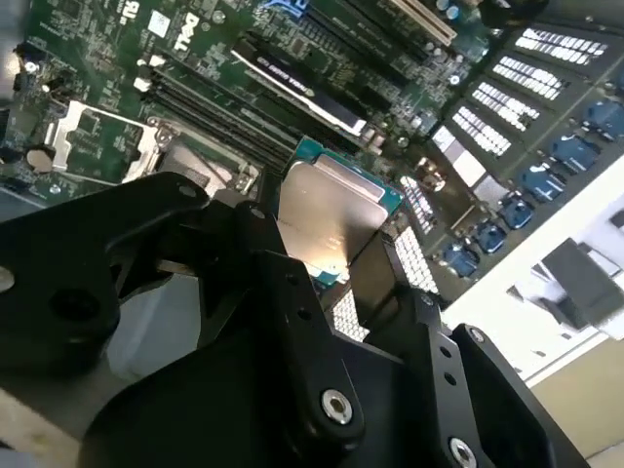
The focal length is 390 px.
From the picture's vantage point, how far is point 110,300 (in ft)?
0.212

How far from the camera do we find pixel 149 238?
0.298ft

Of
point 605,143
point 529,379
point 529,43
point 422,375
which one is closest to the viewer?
point 422,375

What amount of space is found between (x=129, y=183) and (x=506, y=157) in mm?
200

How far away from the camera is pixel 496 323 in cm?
47.3

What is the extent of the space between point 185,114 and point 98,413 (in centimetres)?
27.4

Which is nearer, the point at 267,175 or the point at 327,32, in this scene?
the point at 267,175

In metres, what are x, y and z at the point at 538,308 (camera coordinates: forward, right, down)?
(0.459, 0.273, 0.091)

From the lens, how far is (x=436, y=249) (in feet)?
0.788

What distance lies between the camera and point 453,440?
0.067 metres

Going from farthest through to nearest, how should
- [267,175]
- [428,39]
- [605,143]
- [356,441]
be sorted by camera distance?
[428,39] → [605,143] → [267,175] → [356,441]

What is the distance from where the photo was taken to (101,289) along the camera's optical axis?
0.066 meters

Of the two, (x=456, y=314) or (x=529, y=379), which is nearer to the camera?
(x=456, y=314)

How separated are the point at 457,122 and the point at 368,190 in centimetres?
17.7

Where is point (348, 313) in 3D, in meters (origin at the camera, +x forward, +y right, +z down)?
(0.331, 0.032, 0.069)

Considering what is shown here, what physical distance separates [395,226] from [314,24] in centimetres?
16.8

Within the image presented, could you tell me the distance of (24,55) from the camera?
0.263 m

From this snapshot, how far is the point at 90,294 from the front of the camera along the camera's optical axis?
0.064 m

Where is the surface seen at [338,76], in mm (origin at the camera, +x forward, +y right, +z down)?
(284, 20, -116)

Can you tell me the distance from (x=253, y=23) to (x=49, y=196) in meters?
0.234

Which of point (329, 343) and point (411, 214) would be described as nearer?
point (329, 343)

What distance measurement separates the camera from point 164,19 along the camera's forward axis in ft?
0.864

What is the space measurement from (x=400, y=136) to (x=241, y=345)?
0.887ft
